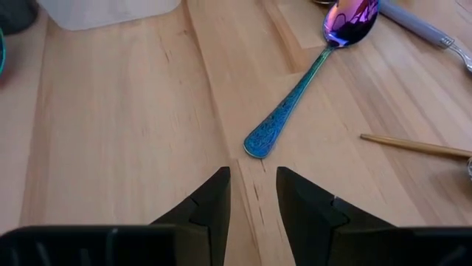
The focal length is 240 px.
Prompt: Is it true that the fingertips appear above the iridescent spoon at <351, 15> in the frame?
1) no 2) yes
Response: 1) no

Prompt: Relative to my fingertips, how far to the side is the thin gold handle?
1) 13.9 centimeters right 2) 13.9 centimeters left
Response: 1) 13.9 centimeters right

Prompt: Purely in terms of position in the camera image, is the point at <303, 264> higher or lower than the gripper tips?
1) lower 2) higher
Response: 1) lower

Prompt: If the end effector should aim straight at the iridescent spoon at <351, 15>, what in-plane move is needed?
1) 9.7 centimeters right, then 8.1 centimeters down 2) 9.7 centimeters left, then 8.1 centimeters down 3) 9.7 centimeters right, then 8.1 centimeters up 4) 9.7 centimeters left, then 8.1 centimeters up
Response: 3) 9.7 centimeters right, then 8.1 centimeters up

